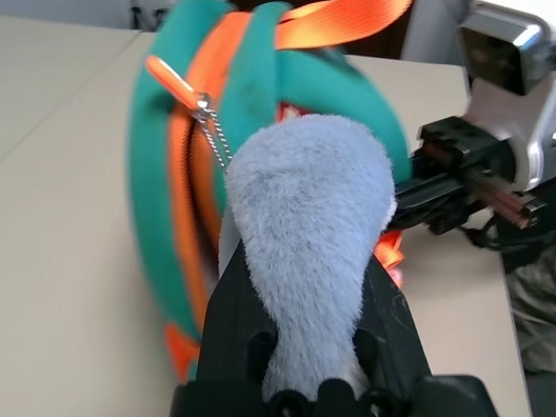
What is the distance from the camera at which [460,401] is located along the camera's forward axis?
0.062 meters

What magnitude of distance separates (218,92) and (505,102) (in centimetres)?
18.3

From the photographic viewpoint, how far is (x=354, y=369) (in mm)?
82

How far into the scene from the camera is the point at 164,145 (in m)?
0.197

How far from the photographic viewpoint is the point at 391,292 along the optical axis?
93mm

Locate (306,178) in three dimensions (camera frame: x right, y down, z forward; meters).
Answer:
(0.007, -0.008, 0.108)

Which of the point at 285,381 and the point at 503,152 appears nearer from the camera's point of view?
the point at 285,381

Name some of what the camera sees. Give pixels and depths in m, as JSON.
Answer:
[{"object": "grey plush shark", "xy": [310, 215], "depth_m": 0.101}]

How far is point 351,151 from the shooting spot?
11.4cm

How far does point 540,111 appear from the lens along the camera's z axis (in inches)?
9.87

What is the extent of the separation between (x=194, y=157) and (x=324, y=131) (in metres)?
0.098

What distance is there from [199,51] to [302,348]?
0.609 feet

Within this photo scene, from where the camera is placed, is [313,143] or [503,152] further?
[503,152]

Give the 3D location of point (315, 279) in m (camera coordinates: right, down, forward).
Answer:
(0.008, 0.016, 0.091)

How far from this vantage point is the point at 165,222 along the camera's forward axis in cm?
20.3

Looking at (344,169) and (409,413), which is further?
(344,169)

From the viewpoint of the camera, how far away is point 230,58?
0.214 metres
